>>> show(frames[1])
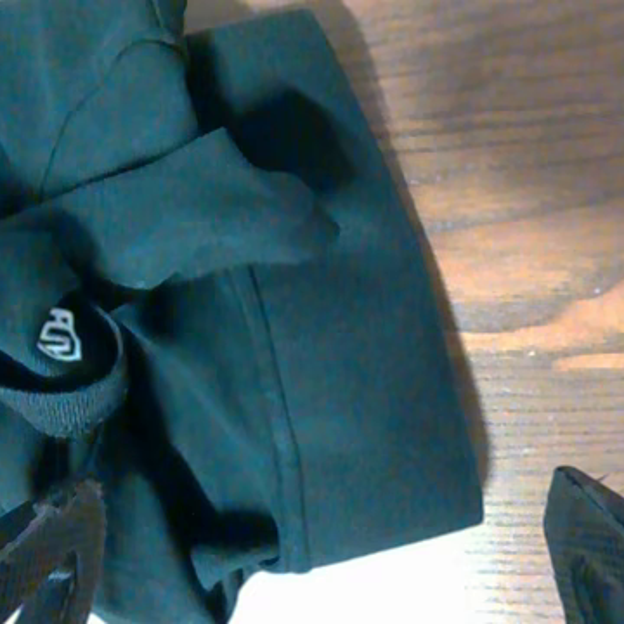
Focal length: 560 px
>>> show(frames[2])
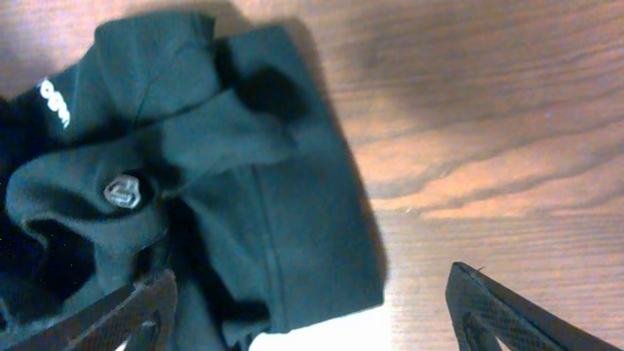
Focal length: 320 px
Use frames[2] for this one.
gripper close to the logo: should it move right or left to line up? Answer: left
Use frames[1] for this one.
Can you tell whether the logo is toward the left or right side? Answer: left
